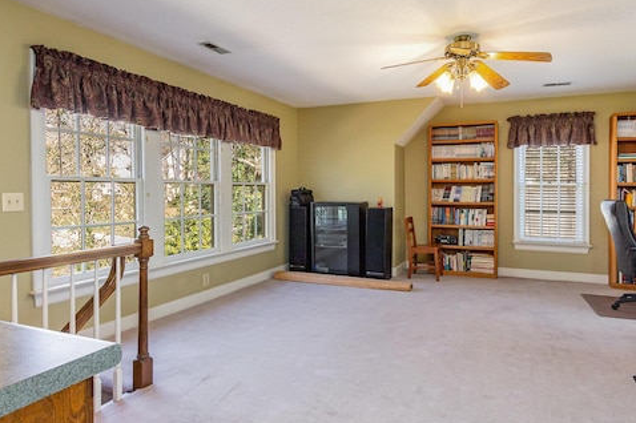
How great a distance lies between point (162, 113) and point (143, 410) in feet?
8.15

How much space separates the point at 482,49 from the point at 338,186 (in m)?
2.84

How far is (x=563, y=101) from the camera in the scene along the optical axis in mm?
5279

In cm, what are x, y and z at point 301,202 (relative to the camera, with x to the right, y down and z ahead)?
(-22, -12, 574)

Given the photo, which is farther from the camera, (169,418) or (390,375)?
(390,375)

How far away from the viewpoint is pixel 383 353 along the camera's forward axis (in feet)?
10.0

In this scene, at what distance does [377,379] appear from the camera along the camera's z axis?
103 inches

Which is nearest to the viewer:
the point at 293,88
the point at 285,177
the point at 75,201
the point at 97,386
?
the point at 97,386

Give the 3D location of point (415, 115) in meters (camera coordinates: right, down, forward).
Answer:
(1.29, -1.27, 5.40)

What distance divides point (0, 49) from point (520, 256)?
230 inches

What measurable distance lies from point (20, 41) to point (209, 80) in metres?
1.83

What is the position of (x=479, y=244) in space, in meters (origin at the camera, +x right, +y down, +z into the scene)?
(2.25, 0.45, 5.73)

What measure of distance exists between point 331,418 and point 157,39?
3.08 meters

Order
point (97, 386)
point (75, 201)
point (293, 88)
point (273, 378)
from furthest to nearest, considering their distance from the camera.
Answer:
point (293, 88)
point (75, 201)
point (273, 378)
point (97, 386)

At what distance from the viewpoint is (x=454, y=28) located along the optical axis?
306 centimetres

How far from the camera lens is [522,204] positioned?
220 inches

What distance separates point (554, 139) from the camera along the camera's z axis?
5228 millimetres

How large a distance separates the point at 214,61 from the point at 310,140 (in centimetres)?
230

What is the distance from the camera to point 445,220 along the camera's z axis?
5916 millimetres

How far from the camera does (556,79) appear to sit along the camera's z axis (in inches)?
176

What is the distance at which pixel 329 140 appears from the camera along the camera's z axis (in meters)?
5.95

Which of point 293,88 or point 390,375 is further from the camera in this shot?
point 293,88

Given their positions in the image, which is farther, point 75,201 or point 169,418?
point 75,201
